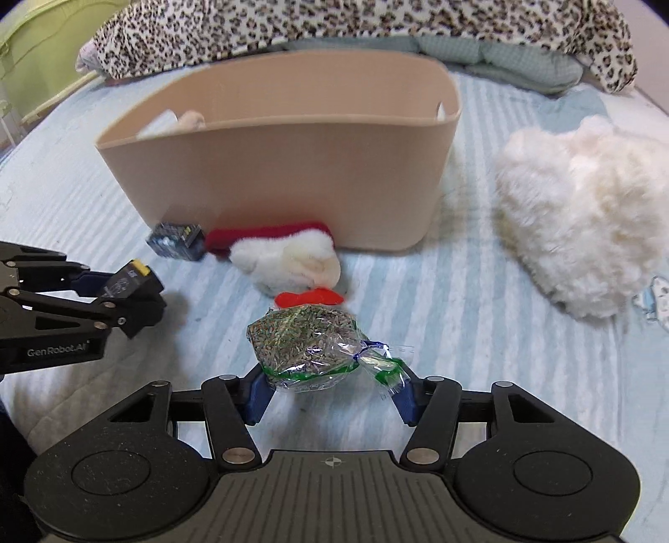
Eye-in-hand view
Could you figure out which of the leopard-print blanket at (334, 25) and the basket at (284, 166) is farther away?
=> the leopard-print blanket
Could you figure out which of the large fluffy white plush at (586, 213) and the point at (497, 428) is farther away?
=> the large fluffy white plush at (586, 213)
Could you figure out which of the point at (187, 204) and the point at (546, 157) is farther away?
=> the point at (187, 204)
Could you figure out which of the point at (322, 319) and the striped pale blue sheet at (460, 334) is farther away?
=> the striped pale blue sheet at (460, 334)
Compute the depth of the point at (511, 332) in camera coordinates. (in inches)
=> 7.8 inches
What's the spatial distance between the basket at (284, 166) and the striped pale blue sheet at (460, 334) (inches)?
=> 6.2 inches
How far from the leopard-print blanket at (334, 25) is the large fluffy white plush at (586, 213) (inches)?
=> 23.3 inches
